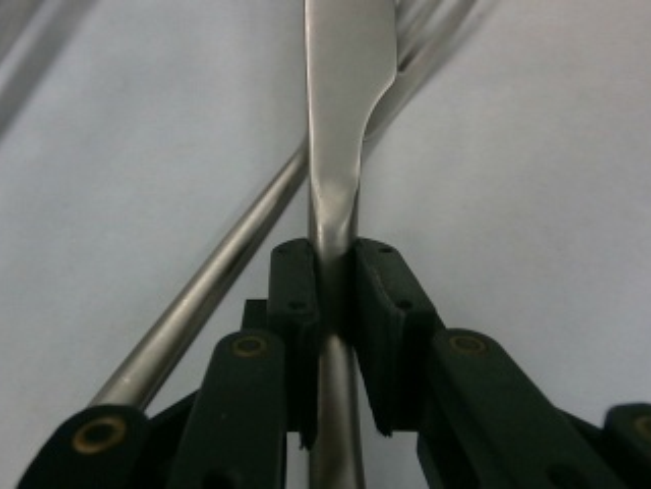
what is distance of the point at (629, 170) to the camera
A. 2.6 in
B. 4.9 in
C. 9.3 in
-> B.
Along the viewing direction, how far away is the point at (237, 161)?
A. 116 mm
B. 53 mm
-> A.
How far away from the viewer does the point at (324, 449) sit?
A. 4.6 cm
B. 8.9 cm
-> B.
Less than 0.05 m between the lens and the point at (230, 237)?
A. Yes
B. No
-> B.
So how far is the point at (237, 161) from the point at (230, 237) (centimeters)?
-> 2.0 cm
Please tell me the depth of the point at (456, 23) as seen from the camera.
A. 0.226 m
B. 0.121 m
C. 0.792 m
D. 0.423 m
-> B.
